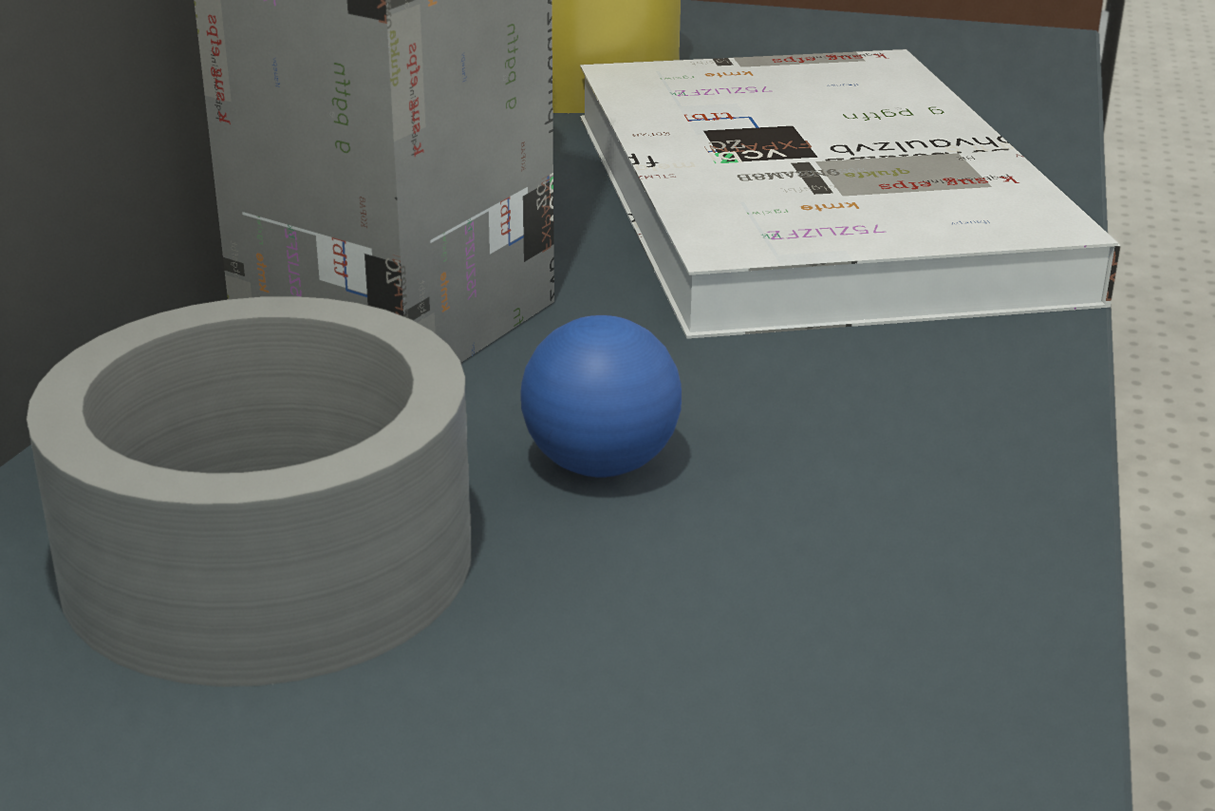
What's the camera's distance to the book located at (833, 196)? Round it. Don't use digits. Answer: Fifty-seven centimetres
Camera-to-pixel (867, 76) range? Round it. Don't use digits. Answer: Sixty-eight centimetres
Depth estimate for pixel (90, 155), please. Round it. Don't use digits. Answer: Forty-seven centimetres
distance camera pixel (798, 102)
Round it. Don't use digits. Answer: Sixty-five centimetres
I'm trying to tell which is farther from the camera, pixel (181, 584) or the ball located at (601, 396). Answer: The ball located at (601, 396)
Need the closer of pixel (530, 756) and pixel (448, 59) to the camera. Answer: Pixel (530, 756)
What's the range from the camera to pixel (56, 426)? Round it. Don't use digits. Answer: Thirty-eight centimetres
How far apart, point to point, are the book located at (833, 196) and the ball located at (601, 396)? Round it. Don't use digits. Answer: Eighteen centimetres
